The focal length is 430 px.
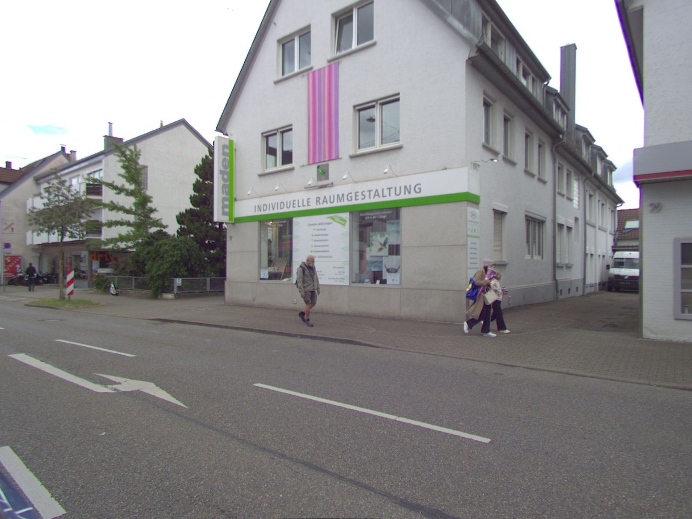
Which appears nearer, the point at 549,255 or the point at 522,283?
the point at 522,283

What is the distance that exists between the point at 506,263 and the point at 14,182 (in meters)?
45.3

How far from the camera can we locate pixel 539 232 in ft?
55.9

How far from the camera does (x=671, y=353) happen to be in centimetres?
741

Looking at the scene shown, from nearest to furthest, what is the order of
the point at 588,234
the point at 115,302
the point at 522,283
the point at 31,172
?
the point at 522,283 < the point at 115,302 < the point at 588,234 < the point at 31,172

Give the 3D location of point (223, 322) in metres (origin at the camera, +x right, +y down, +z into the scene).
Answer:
(-3.44, 1.71, 11.97)

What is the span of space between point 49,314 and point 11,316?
44.7 inches

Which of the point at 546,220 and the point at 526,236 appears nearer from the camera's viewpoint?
the point at 526,236

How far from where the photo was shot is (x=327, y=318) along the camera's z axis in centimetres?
1240

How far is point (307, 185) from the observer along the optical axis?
14.1m

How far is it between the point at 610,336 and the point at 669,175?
311 centimetres

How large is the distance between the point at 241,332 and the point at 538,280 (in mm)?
10975

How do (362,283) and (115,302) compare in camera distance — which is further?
(115,302)

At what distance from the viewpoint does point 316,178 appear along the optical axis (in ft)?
45.4

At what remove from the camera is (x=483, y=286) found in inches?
355

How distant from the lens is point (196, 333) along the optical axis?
10.5 m

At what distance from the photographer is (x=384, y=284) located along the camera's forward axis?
13760 mm

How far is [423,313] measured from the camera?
11383 millimetres

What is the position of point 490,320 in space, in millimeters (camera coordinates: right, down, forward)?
(3016, 1240, 9123)

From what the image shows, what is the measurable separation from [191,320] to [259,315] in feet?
6.65

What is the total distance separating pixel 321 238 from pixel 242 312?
364cm

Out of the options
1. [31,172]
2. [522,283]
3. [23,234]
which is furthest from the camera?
[31,172]

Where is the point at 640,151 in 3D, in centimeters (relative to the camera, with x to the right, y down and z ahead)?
(547, -195, 822)
